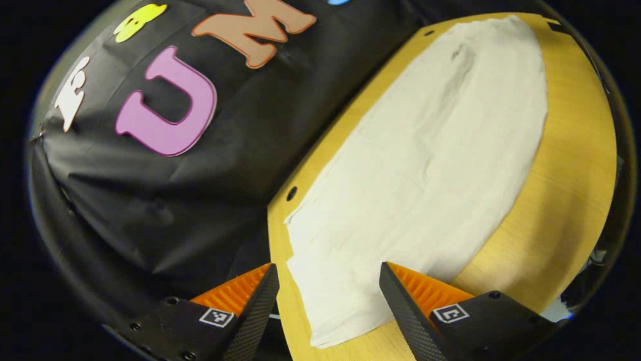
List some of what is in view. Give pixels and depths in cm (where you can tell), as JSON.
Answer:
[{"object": "cream woven trousers", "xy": [425, 161], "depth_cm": 25.9}, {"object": "wood-grain tabletop", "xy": [572, 155]}]

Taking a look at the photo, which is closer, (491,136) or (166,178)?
(491,136)

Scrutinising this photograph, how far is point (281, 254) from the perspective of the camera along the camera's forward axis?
1.669 feet

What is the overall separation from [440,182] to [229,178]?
619 millimetres

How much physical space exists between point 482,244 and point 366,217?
18.1 centimetres

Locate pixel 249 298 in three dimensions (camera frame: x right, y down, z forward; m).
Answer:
(-0.041, 0.077, 0.094)

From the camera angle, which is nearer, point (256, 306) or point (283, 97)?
point (256, 306)

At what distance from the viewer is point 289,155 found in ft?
2.390

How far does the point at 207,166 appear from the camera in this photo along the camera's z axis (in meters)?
0.580

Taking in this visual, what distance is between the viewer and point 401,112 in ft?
1.240

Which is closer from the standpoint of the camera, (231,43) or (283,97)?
(231,43)

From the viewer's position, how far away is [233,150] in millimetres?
606

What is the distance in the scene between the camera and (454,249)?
16.0 cm

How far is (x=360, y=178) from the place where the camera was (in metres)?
0.378

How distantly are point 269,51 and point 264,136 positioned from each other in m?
0.318

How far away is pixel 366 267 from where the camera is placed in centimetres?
24.2

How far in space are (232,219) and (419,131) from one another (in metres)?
0.681

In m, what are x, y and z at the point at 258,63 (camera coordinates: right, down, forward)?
(-0.187, -0.392, 0.496)
